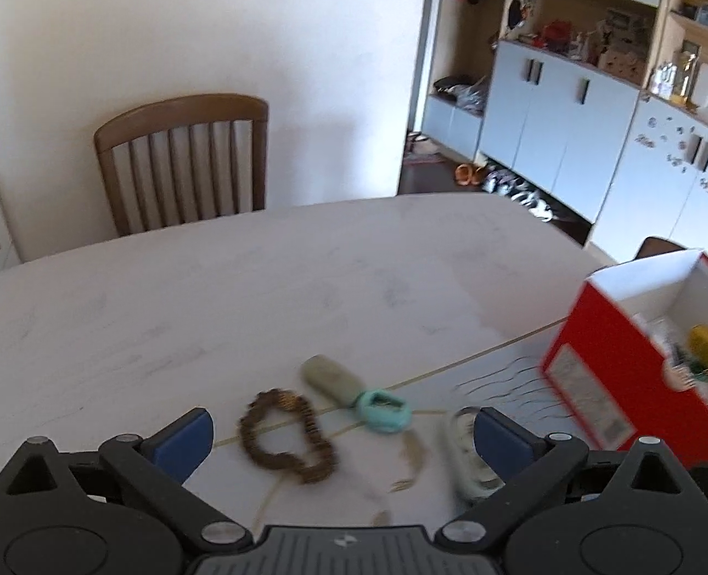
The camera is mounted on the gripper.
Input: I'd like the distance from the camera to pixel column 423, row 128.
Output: Approx. 299.3 centimetres
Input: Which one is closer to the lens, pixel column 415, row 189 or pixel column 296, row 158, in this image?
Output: Pixel column 296, row 158
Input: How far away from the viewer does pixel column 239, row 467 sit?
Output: Approx. 25.0 centimetres
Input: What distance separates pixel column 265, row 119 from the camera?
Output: Approx. 97.5 centimetres
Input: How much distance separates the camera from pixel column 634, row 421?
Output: Approx. 24.6 centimetres
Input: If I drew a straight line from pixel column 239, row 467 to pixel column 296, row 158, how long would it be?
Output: Approx. 109.4 centimetres
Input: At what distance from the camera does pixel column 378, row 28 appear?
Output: Approx. 104.9 centimetres
